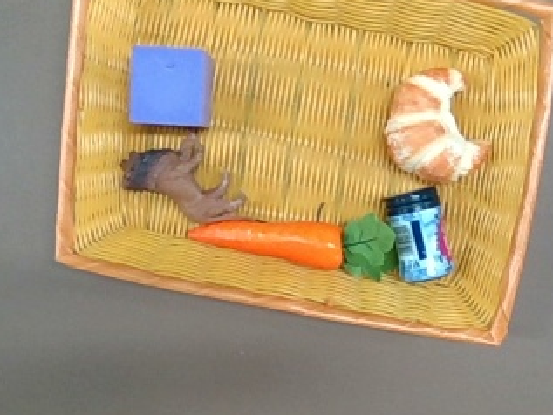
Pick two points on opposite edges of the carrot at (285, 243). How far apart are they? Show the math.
Physical span ≈ 13.3 cm
Opposite edges: (197, 241), (342, 245)
Apparent span = √((342 − 197)² + (245 − 241)²) = 145 px
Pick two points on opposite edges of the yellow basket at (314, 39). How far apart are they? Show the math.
Physical span ≈ 39.3 cm
Opposite edges: (67, 93), (538, 175)
Apparent span = √((538 − 67)² + (175 − 93)²) = 478 px
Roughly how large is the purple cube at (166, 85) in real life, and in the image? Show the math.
Physical span ≈ 6.5 cm
Opposite edges: (131, 84), (212, 88)
Apparent span = √((212 − 131)² + (88 − 84)²) = 81 px
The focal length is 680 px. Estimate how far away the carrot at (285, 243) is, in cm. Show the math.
Distance = focal length × physical span ÷ apparent span = 680 × 13.3 ÷ 145 = 62.4 cm
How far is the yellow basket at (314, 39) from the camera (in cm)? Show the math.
Distance = focal length × physical span ÷ apparent span = 680 × 39.3 ÷ 478 = 55.9 cm
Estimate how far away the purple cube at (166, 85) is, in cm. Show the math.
Distance = focal length × physical span ÷ apparent span = 680 × 6.5 ÷ 81 = 54.6 cm
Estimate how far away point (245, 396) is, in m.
0.641
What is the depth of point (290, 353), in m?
0.636
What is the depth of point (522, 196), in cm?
56.7
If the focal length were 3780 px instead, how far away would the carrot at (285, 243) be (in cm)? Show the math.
Distance = focal length × physical span ÷ apparent span = 3780 × 13.3 ÷ 145 = 346.7 cm
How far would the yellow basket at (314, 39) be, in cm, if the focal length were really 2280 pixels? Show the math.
Distance = focal length × physical span ÷ apparent span = 2280 × 39.3 ÷ 478 = 187.5 cm
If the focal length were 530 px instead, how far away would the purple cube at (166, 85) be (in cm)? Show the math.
Distance = focal length × physical span ÷ apparent span = 530 × 6.5 ÷ 81 = 42.5 cm
